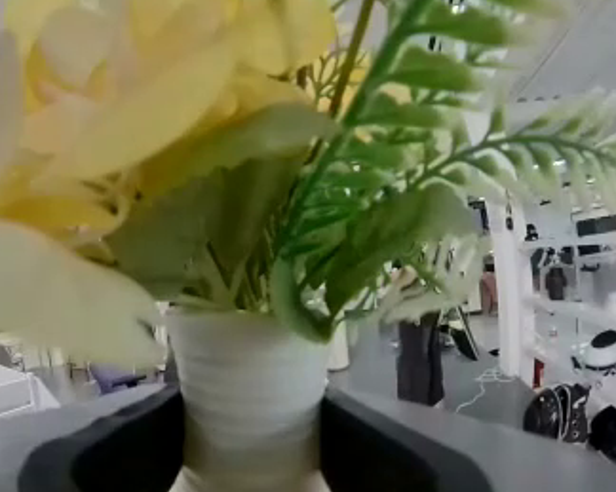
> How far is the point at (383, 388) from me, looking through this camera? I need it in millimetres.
2523 millimetres.
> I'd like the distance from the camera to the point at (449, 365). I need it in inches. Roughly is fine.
112 inches.
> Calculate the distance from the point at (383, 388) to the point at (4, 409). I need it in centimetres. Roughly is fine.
274 centimetres.
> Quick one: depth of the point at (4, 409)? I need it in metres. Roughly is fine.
0.69 metres.
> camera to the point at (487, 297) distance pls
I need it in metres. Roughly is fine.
5.25 metres.
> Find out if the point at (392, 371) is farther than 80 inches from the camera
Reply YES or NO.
YES.
